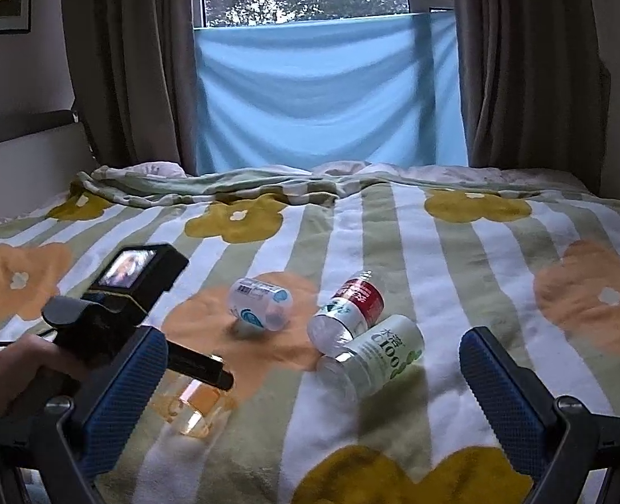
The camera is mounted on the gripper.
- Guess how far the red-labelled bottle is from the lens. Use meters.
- approximately 0.392m
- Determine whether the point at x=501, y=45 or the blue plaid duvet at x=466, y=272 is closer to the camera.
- blue plaid duvet not visible
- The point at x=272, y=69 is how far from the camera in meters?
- approximately 1.136m
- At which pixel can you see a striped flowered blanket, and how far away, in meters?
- x=481, y=251, 0.548m
